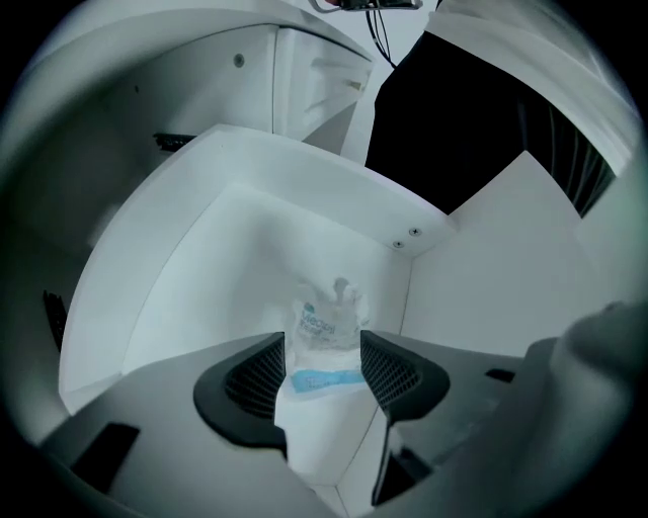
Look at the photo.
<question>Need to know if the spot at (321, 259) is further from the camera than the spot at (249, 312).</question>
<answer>yes</answer>
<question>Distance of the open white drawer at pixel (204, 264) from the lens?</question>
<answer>142 mm</answer>
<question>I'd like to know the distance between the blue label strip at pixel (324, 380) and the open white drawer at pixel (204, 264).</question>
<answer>173 mm</answer>
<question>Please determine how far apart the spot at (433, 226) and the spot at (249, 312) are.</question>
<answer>210 mm</answer>
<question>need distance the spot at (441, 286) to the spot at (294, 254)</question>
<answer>164 mm</answer>
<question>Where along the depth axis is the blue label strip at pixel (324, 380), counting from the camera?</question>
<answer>125 mm</answer>
